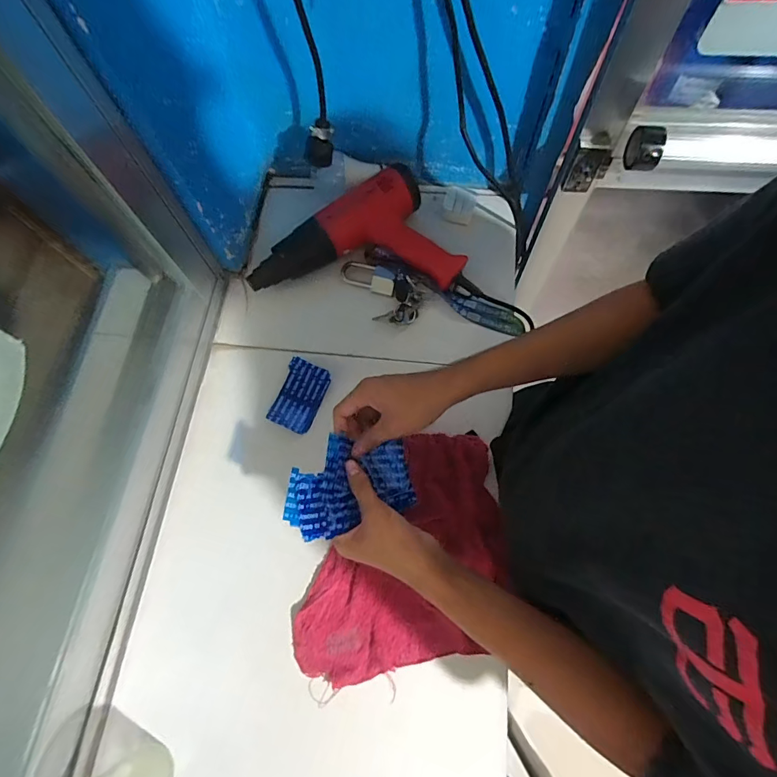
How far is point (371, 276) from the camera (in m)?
0.59
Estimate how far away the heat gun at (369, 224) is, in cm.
60.0
